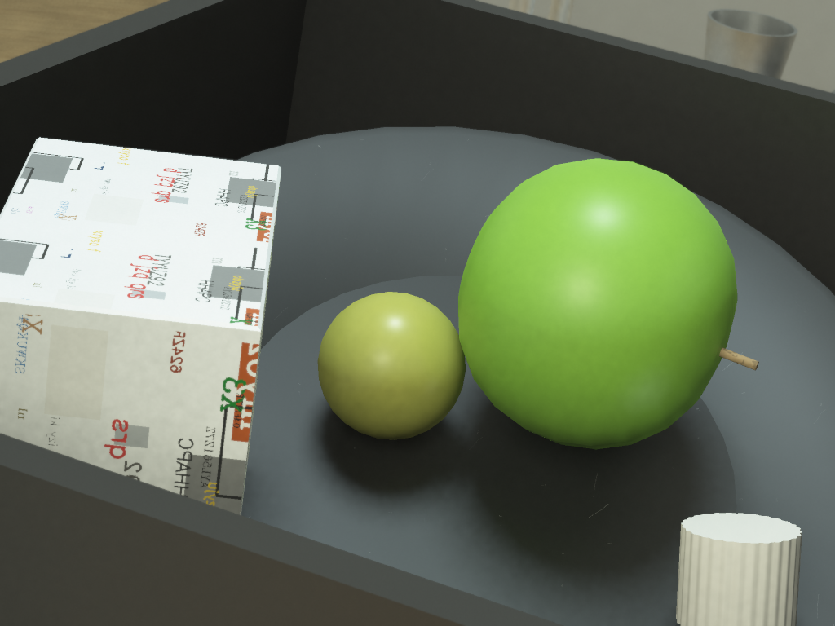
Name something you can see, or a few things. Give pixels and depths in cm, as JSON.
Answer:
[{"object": "ball", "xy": [391, 365], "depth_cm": 62.9}]

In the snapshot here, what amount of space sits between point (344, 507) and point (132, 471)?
0.434 feet

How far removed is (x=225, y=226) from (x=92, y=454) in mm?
76

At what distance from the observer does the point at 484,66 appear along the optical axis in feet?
2.629

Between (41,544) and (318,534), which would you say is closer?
(41,544)

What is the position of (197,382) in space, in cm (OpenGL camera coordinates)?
(-4.6, -1.5, -50.7)

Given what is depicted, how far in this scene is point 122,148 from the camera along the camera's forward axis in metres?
0.611

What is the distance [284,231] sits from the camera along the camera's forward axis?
0.696m

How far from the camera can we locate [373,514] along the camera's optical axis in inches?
25.12

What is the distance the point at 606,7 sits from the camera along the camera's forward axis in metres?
4.351

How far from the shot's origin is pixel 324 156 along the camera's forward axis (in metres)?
0.716

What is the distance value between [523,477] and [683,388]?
0.191ft

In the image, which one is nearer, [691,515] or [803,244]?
[691,515]

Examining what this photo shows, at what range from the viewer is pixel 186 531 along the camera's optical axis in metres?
0.426

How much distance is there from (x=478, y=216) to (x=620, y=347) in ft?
0.391

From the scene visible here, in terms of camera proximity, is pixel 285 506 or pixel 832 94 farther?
pixel 832 94

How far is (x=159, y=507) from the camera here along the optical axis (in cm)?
43.2

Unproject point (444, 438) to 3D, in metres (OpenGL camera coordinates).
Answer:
(0.007, -0.035, -0.659)
